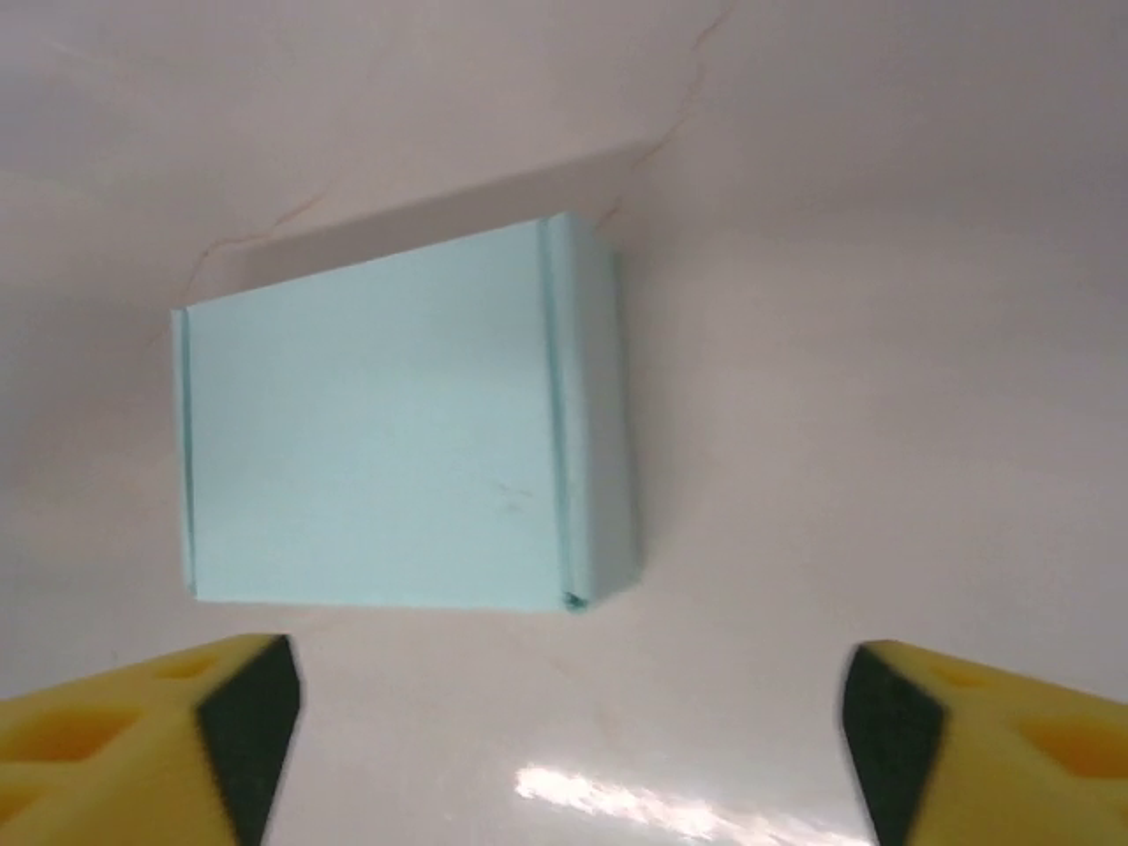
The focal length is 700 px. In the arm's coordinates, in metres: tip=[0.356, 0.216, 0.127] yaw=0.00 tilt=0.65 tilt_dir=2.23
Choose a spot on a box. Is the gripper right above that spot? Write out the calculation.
Box: at (406, 422)
Spot straight below the gripper: (738, 551)
Gap right in the picture ≈ -0.085 m
Gap up in the picture ≈ 0.036 m
Picture right, in the arm's axes = (cos(yaw), sin(yaw)) = (cos(0.00), sin(0.00)) = (1.000, 0.000)
Picture up, in the arm's axes = (-sin(yaw), cos(yaw)) = (0.000, 1.000)
Move = gap right · picture right + gap up · picture up = -0.085 · (1.000, 0.000) + 0.036 · (0.000, 1.000) = (-0.085, 0.036) m
New position = tip + move = (0.356, 0.216) + (-0.085, 0.036) = (0.271, 0.252) m
Distance to move = √((-0.085)² + 0.036²) = 0.092 m
Lined up (within 0.02 m)? 0.092 ≥ 0.02, so no
